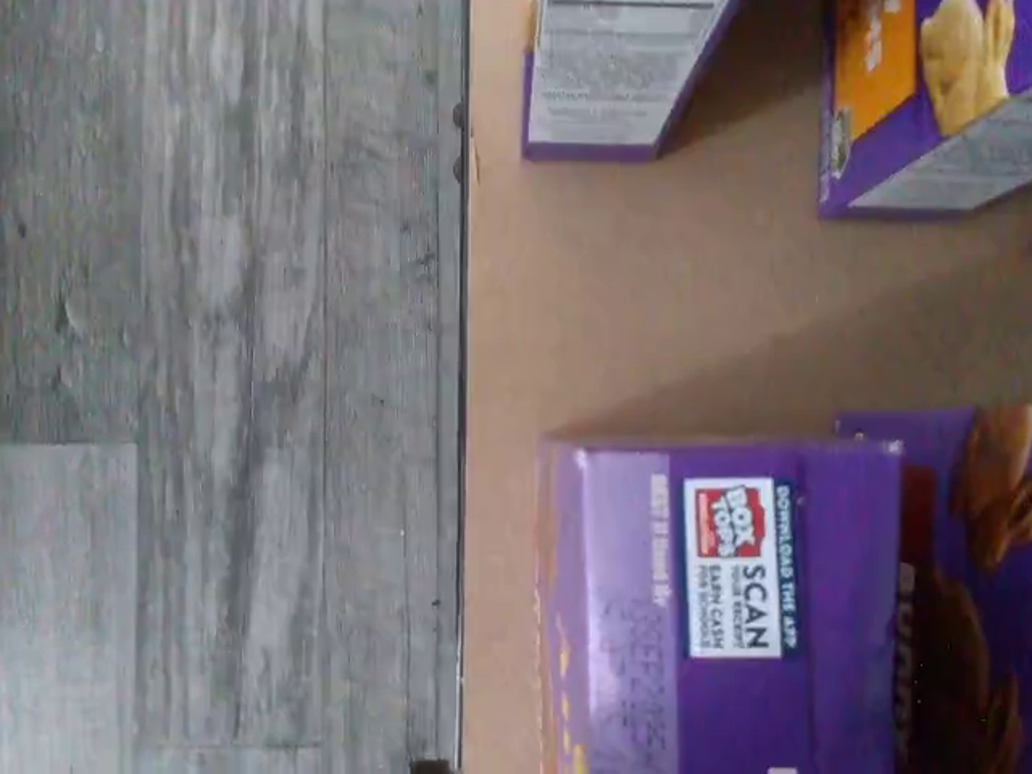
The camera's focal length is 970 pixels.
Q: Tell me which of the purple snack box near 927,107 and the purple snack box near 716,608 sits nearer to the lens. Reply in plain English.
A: The purple snack box near 716,608 is in front.
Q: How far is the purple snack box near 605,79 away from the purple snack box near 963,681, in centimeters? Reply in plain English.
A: That's roughly 17.6 centimetres.
